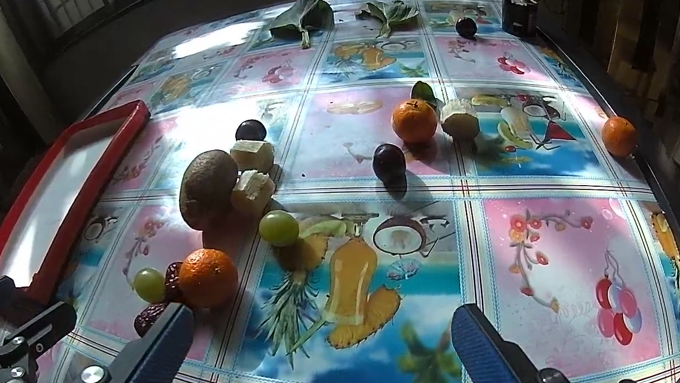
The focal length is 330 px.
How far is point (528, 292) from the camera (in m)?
0.160
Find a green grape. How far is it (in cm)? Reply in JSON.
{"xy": [278, 227], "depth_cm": 20.8}
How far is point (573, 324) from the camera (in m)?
0.139
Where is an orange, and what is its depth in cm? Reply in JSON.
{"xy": [414, 117], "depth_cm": 23.7}
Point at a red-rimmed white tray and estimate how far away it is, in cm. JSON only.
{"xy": [51, 210], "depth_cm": 32.6}
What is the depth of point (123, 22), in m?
1.226
